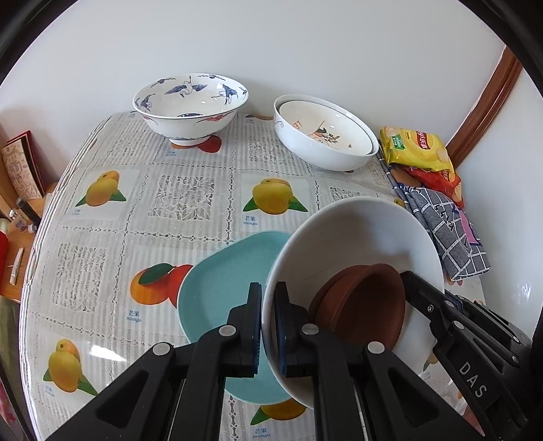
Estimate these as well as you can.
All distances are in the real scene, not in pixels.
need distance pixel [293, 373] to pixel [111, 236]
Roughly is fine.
approx 24 cm

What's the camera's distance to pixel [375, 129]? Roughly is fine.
Pixel [375, 129] sits about 48 cm away.

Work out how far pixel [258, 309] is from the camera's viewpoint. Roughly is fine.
9 cm.

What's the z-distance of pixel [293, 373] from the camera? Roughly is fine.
6 cm, roughly.

